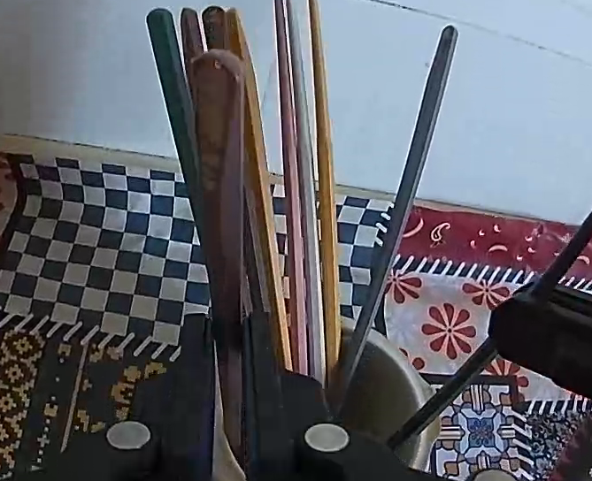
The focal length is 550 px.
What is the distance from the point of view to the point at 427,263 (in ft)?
1.21

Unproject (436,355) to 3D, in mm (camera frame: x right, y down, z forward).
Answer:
(91, 74, 338)

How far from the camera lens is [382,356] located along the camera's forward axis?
222mm

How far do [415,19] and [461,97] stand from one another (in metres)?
0.06

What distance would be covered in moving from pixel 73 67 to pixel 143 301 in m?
0.14

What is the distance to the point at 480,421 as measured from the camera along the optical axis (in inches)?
12.38

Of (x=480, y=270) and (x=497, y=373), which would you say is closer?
(x=497, y=373)

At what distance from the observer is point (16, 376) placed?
26.2 centimetres

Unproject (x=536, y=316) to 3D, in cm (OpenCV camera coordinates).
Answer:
(6.2, 2.0, 13.0)

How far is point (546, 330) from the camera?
12.7 cm

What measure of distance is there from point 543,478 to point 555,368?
0.770ft

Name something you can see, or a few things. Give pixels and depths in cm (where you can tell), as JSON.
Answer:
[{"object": "pale cup", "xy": [379, 387], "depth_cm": 22.3}, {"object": "flat brown chopstick", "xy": [222, 173]}]

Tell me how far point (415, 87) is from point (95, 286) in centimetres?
21.7

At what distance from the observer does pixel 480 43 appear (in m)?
0.26

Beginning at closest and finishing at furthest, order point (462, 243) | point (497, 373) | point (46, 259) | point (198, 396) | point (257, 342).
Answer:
point (198, 396) < point (257, 342) < point (46, 259) < point (497, 373) < point (462, 243)

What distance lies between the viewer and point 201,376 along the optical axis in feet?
0.31

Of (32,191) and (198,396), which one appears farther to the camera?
(32,191)

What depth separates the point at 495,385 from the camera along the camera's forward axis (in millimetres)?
331
